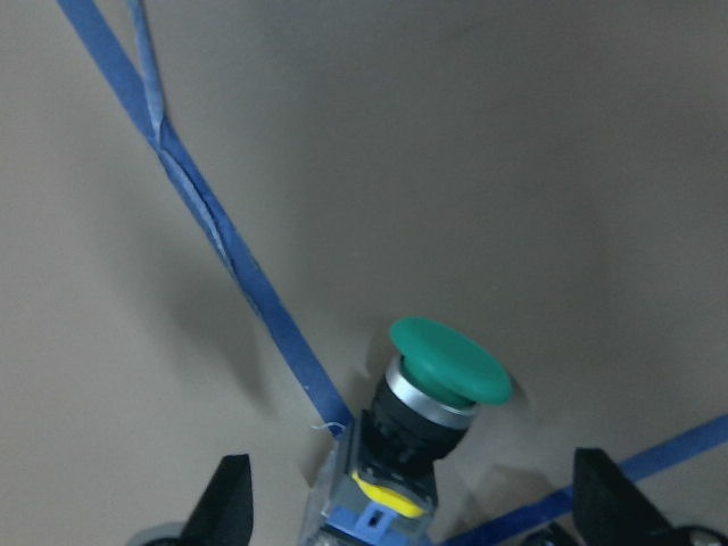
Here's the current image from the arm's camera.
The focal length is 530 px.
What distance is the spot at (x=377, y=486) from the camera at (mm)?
Approx. 152 millimetres.
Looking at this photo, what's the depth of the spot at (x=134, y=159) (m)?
Approx. 0.167 metres.
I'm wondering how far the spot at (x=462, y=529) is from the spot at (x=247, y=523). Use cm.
Approx. 8.8 centimetres.
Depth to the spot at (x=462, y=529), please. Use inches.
Approx. 7.5 inches.
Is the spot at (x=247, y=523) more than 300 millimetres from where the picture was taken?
No.
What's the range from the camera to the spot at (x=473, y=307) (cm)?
Approx. 17.3 centimetres.
